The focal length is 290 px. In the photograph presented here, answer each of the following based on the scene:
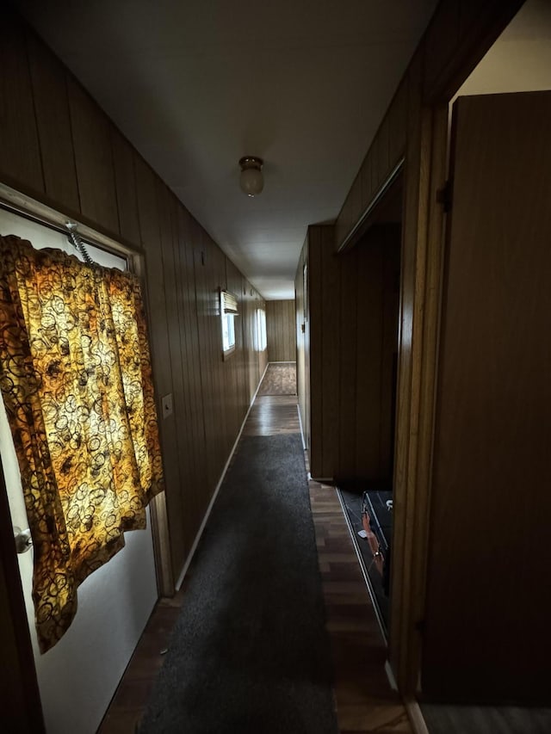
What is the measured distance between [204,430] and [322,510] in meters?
1.21

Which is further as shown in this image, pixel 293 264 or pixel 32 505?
pixel 293 264

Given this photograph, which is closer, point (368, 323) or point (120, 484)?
point (120, 484)

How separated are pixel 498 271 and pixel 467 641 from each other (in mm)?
1363

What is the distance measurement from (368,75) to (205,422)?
2.25m

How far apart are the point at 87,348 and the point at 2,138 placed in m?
0.58

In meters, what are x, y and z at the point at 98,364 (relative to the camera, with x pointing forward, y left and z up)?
(1.04, 0.64, 0.01)

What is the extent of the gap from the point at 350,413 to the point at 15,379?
2.47 metres

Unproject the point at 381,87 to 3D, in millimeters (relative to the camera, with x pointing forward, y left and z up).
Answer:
(1040, -384, 1010)

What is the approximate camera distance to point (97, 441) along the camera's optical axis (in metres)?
1.02

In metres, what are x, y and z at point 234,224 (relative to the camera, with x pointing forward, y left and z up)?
(2.40, 0.34, 1.19)

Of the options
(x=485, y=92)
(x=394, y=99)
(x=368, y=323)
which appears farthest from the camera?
(x=368, y=323)

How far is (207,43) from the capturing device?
858mm

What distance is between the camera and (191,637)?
1461mm

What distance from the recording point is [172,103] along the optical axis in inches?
42.8

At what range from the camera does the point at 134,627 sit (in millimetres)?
1408

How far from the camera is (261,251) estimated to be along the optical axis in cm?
339

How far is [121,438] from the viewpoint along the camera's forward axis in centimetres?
116

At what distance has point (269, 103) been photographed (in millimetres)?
1101

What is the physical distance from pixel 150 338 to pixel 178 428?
25.3 inches

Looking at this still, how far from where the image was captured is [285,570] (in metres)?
1.83

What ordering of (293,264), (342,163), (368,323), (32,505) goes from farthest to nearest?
(293,264) > (368,323) > (342,163) > (32,505)
